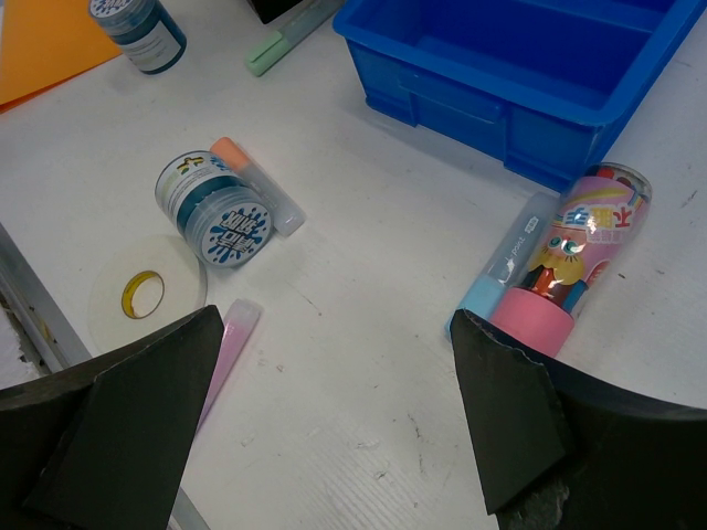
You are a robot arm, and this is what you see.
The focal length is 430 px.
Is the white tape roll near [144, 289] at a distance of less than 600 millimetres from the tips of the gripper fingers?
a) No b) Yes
b
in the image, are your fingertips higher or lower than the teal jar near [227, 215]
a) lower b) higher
a
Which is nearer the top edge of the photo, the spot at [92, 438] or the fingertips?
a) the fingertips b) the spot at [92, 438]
a
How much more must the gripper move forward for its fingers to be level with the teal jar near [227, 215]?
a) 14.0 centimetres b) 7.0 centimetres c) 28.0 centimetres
a
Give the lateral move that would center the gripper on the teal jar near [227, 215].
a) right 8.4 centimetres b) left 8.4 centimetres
b
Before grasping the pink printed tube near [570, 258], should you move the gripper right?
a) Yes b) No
a
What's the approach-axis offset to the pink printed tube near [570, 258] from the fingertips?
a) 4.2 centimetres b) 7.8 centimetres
b
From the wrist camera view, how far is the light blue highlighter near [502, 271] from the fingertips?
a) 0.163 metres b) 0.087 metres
a
